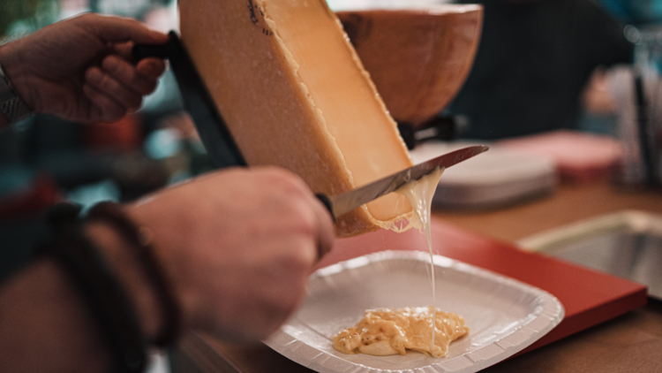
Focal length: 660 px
How far off is the leather bracelet at pixel (x=148, y=266) from whoever took this picture? In mm, please. Answer in a sentence.
I'd say 344 mm.
If you measured the leather bracelet at pixel (x=148, y=266) with a tape, what would you get along its longest side? In mm, please. Tell me briefly.
Estimated 76 mm.
